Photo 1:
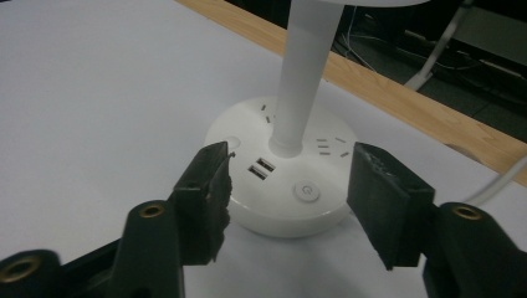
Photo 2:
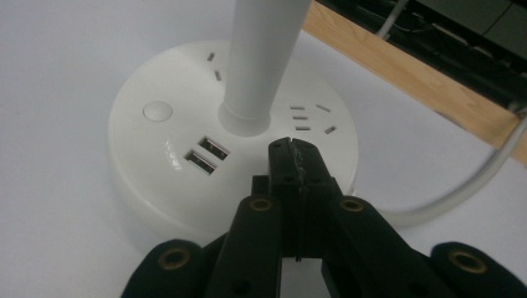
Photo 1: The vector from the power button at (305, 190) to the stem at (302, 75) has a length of seven centimetres.
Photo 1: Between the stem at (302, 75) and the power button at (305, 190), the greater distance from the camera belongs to the power button.
